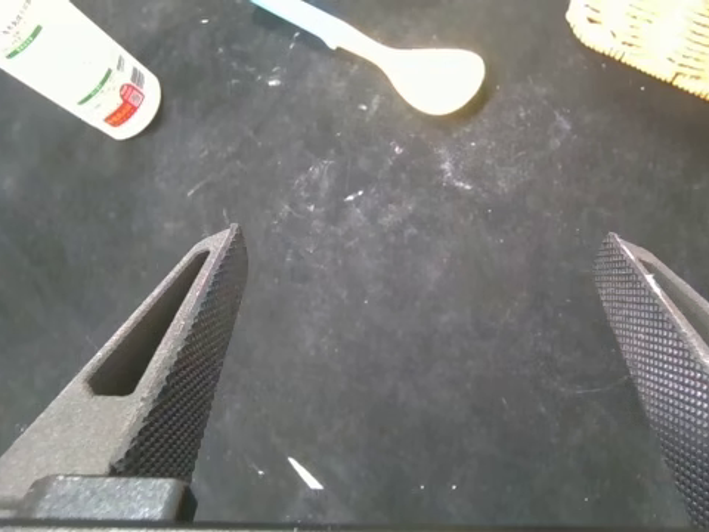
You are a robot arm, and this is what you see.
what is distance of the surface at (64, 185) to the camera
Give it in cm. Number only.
34.8
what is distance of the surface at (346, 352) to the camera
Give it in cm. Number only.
25.1
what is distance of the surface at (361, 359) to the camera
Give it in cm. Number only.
24.8
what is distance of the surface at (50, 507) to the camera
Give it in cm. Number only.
6.4
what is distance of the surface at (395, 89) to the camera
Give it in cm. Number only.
28.1
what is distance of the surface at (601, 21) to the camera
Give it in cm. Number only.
23.2
